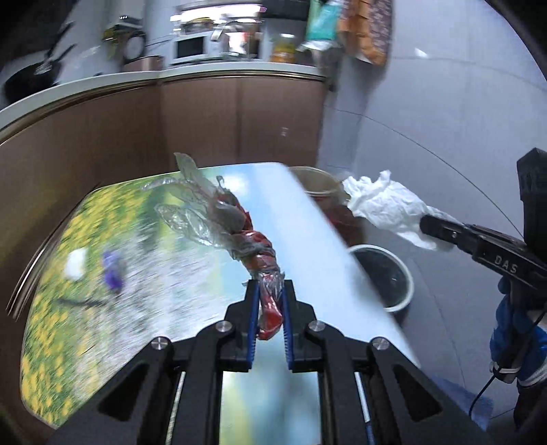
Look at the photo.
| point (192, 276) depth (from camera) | 11 inches. |
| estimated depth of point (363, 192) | 8 inches. |
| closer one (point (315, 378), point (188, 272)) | Point (315, 378). |
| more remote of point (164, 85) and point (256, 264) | Point (164, 85). |
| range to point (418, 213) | 6 inches. |
